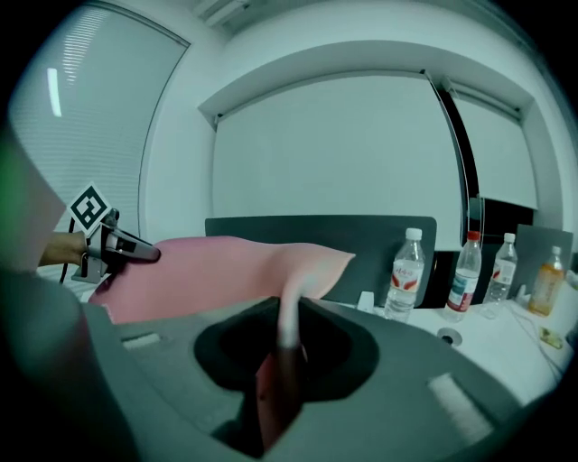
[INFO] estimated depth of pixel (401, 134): 380 mm
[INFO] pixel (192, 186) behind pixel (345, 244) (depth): 378 mm
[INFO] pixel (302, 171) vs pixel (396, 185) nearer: pixel (396, 185)
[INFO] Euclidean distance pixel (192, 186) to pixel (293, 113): 695 mm
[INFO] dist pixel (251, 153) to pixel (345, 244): 642 mm
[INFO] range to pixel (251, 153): 653 mm
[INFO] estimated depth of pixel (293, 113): 542 mm
